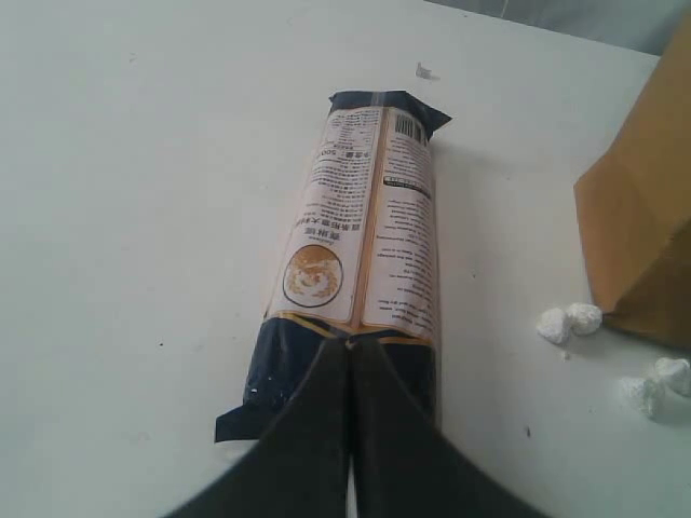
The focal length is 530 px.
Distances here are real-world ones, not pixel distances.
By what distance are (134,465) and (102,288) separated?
0.10 metres

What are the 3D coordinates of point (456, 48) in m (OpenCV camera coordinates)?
(0.120, -0.201, 0.573)

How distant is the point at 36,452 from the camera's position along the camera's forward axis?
22.0cm

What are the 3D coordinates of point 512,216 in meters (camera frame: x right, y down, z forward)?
(0.122, -0.014, 0.385)

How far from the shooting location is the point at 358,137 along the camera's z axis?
365 mm

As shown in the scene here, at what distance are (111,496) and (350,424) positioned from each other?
0.544 feet

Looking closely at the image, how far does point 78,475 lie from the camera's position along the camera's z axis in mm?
216

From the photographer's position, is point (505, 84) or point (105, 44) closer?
point (105, 44)

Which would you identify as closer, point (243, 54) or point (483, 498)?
point (483, 498)

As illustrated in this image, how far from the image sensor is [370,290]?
26.8cm

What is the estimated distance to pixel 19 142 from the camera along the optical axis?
13.90 inches

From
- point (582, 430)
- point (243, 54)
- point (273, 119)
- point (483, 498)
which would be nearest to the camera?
point (483, 498)

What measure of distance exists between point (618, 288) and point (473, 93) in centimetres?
26.4

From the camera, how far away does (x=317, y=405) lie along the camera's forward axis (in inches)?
3.40

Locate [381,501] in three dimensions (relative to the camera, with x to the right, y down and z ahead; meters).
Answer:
(0.004, 0.031, 0.062)

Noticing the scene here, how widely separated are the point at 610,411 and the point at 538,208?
0.528 feet

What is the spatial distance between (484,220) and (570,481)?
0.583 ft

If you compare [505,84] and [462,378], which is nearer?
[462,378]

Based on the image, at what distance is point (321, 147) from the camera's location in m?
0.36

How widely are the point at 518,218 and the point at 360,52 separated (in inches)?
9.86

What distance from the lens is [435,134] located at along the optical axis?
17.64 inches

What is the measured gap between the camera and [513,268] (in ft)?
1.14

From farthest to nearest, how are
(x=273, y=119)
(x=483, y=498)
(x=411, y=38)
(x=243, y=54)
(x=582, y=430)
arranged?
(x=411, y=38), (x=243, y=54), (x=273, y=119), (x=582, y=430), (x=483, y=498)
